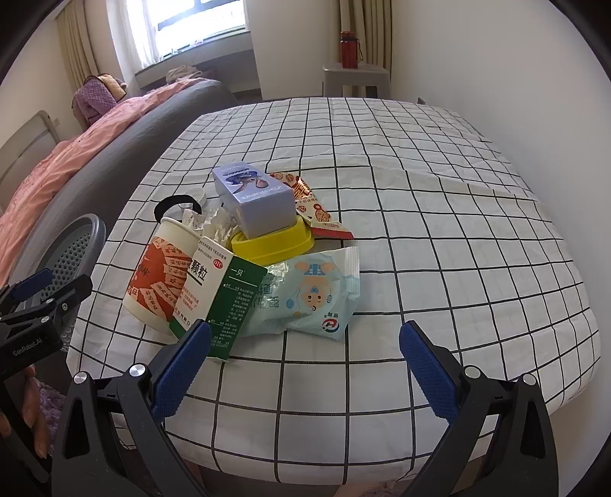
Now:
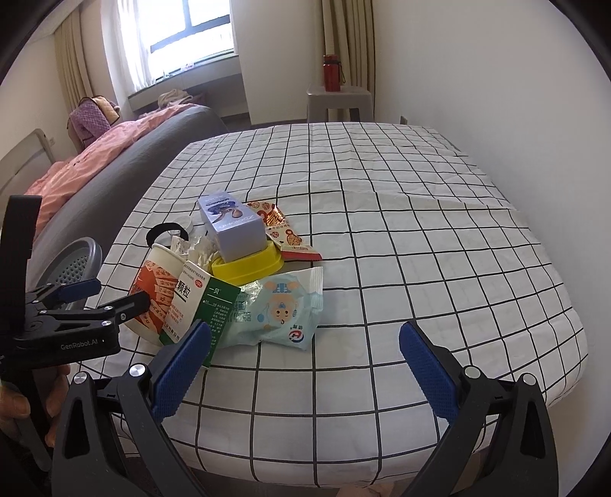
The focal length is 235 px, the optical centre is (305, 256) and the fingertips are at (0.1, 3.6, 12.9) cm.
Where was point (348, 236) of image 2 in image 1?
[379, 215]
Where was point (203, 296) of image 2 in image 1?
[224, 279]
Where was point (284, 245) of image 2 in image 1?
[313, 221]
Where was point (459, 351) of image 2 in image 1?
[492, 345]
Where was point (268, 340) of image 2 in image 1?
[297, 329]
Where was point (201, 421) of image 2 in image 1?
[219, 421]
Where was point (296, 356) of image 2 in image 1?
[328, 347]
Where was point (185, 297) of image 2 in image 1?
[201, 279]
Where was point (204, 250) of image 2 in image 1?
[222, 224]
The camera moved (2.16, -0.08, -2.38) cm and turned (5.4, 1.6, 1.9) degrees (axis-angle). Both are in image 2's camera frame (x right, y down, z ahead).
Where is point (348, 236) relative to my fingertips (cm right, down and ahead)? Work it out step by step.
Same point in image 1: (379, 215)
Lens distortion: too large to triangulate
Depth by eye ≈ 26.8 cm
Right of the camera = (x - centre x) · depth / focal length = (348 - 305) · 26.8 / 235 = 4.9 cm
Down from the camera = (y - centre y) · depth / focal length = (236 - 256) · 26.8 / 235 = -2.3 cm
Offset = (right, down, depth) - fingertips = (4.9, -2.3, 26.8) - (0.1, 3.6, 12.9) = (4.8, -5.9, 13.9) cm
Between the fingers? no
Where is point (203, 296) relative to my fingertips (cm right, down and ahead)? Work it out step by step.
Same point in image 1: (224, 279)
Lens distortion: too large to triangulate
Depth by eye ≈ 16.0 cm
Right of the camera ≈ -7.6 cm
Down from the camera ≈ 3.0 cm
Offset = (right, down, depth) - fingertips = (-7.6, 3.0, 16.0) - (0.1, 3.6, 12.9) = (-7.7, -0.6, 3.1) cm
Between the fingers? no
